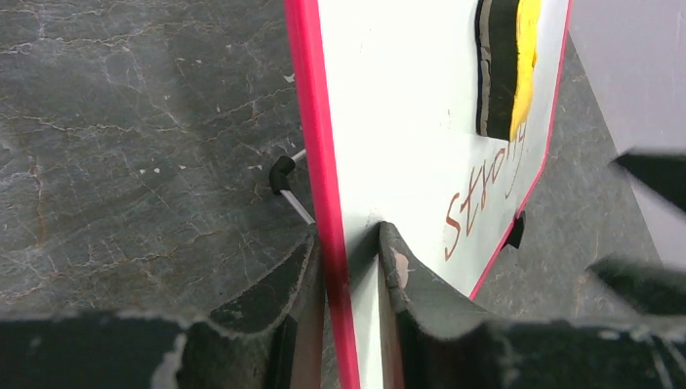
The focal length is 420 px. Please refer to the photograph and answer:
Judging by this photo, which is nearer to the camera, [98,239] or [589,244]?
[98,239]

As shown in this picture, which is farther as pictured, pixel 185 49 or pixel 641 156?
pixel 185 49

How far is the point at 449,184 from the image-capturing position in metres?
0.20

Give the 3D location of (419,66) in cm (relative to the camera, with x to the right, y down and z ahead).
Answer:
(2.6, -4.4, 14.4)

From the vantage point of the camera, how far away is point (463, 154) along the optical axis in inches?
8.02

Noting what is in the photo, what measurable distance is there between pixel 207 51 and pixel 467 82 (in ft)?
0.55

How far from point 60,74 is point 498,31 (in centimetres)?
21.2

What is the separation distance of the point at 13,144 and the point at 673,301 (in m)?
0.29

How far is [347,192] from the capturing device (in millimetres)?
122

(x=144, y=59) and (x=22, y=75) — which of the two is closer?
(x=22, y=75)

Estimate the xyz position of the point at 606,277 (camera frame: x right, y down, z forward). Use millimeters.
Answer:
(117, 37, 183)

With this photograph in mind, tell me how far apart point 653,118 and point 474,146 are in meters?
0.61

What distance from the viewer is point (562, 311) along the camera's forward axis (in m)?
0.43

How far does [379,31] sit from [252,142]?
164 millimetres

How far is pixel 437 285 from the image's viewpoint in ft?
0.30

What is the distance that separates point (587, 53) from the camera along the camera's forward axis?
0.70 meters

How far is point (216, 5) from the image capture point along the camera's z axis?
28.0cm

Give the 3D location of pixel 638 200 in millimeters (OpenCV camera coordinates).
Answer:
(484, 10, 669)

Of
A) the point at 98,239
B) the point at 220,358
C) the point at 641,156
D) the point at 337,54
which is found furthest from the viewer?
the point at 641,156

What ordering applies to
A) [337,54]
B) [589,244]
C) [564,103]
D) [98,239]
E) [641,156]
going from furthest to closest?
[564,103] → [589,244] → [641,156] → [98,239] → [337,54]

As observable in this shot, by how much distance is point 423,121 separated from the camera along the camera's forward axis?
157 mm

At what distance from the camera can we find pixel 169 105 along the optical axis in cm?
24.2
